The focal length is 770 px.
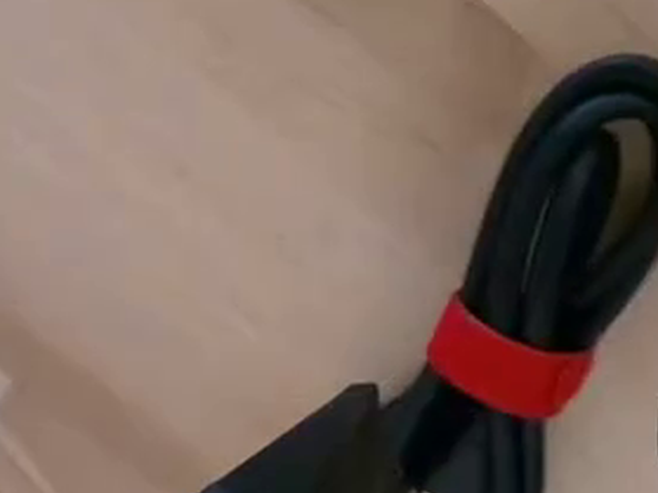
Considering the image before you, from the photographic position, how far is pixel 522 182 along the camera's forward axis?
0.437 ft

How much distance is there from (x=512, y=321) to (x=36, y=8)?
12.4 centimetres

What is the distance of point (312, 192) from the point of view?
169 millimetres

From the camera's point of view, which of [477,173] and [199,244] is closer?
[477,173]

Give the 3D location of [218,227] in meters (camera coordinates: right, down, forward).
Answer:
(-0.024, -0.004, 0.179)

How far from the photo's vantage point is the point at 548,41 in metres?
0.145

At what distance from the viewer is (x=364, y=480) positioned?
3.51 inches

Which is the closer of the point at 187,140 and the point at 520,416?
the point at 520,416

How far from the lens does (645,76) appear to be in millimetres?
125

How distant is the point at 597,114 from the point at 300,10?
0.216ft

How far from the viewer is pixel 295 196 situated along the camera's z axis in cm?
17.0

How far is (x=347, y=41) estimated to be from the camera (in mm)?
158

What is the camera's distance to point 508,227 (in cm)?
13.5

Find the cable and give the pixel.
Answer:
[534, 324]

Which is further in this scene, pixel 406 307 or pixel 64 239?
pixel 64 239

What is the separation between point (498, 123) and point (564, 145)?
2.4 centimetres

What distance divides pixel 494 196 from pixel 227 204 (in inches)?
2.53

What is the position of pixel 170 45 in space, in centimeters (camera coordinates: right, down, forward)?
(-3.2, -4.2, 17.2)
